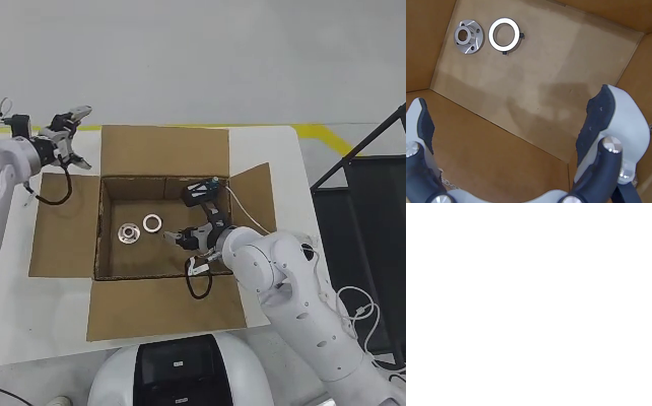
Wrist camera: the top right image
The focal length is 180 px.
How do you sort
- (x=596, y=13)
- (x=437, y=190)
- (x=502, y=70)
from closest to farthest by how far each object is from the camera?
1. (x=437, y=190)
2. (x=596, y=13)
3. (x=502, y=70)

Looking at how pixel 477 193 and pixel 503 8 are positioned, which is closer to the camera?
pixel 477 193

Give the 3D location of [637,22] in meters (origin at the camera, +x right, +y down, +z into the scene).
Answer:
(0.130, -0.094, 0.208)

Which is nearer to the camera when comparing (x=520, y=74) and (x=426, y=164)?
(x=426, y=164)

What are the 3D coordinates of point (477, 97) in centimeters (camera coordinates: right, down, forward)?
(-9.2, -0.5, 30.2)

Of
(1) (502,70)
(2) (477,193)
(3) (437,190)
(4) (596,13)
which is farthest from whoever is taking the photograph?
(1) (502,70)

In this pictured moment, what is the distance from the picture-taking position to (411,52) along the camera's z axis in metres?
0.25

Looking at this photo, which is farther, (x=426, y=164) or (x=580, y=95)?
(x=580, y=95)

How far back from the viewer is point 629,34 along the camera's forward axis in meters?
0.24

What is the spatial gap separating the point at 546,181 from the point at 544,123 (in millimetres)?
87

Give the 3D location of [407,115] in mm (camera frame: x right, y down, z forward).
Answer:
(-71, 9, 95)

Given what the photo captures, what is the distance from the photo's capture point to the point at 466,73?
0.30 metres

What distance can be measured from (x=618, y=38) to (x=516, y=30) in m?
0.14

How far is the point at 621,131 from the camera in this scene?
0.274 ft

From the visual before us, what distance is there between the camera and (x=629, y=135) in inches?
3.30

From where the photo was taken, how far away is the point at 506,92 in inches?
11.37

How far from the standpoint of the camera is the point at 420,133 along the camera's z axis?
0.09m

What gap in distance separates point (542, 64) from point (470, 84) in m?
0.13

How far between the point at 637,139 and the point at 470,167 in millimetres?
168

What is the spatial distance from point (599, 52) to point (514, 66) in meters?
0.13

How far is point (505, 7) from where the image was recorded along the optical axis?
0.26m

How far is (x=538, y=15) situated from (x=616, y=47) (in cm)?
12.1

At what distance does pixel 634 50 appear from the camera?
241 mm
